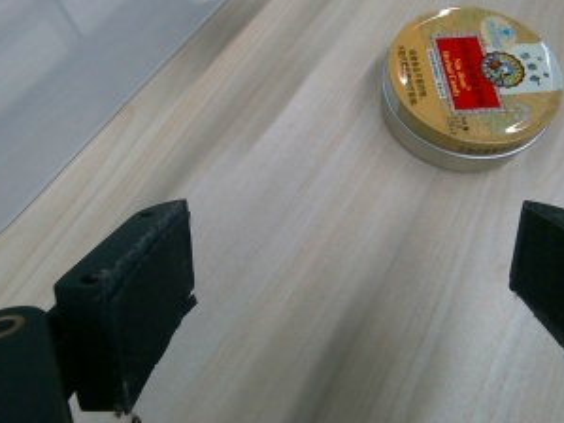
Query: the round tin at x=474, y=84 how wide
[centimetres]
Result: 6.9 centimeters.
